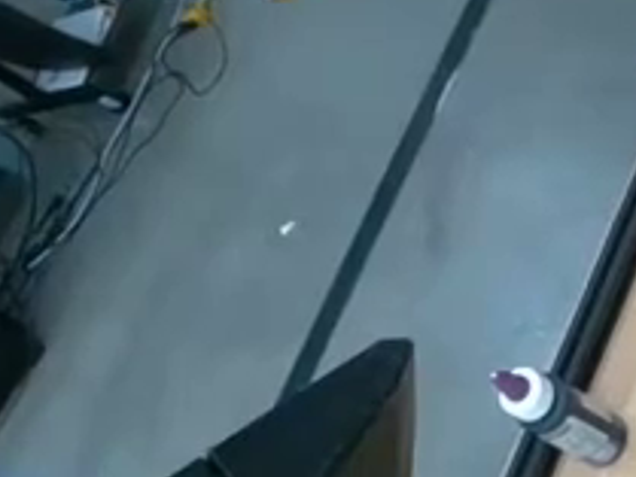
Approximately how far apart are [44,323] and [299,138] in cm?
102.2

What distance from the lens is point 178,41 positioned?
3398 millimetres

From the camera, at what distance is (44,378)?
296.6 cm

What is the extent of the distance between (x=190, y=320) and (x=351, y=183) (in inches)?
22.13

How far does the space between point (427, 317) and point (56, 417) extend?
49.22 inches

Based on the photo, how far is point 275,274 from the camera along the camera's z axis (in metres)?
2.455

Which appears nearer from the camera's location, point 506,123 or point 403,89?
point 506,123

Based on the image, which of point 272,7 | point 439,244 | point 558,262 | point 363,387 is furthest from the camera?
point 272,7

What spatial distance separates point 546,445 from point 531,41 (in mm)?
1731

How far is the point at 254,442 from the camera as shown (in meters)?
0.081

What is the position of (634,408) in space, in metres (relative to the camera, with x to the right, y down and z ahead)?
(0.195, 0.105, 0.584)

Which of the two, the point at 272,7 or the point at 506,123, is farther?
the point at 272,7

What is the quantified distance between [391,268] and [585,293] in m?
1.545

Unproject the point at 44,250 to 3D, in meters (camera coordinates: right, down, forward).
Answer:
(-0.845, 0.037, 3.343)

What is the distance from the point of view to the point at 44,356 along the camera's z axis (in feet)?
9.915

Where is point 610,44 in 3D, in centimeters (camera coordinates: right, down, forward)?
(62.0, -41.4, 201.3)

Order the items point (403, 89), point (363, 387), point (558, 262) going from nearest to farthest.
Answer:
point (363, 387) < point (558, 262) < point (403, 89)

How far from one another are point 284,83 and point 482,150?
0.862 meters

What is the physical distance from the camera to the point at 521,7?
227.2 cm

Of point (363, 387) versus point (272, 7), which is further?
point (272, 7)

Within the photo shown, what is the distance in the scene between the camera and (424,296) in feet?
6.745

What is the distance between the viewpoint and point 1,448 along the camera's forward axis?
2.938m

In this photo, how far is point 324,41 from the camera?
280.1 cm
